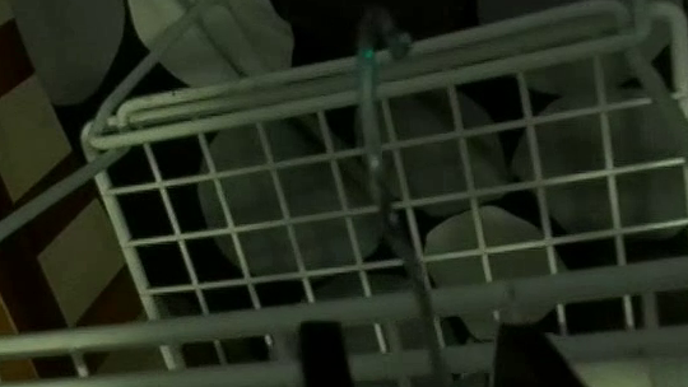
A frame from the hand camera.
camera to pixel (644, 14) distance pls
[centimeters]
About 34.6 cm.
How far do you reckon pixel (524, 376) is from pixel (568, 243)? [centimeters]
About 38.1 cm.
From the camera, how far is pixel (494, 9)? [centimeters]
About 51.6 cm.
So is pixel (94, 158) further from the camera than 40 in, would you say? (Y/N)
N.
